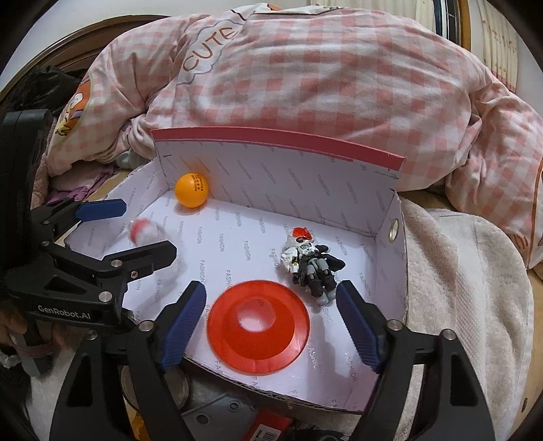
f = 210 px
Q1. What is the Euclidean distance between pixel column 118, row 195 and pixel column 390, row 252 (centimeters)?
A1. 28.1

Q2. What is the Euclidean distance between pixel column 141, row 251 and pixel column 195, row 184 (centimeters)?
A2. 11.9

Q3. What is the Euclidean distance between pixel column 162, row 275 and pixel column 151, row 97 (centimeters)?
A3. 38.3

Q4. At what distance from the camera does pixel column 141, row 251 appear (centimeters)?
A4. 11.1

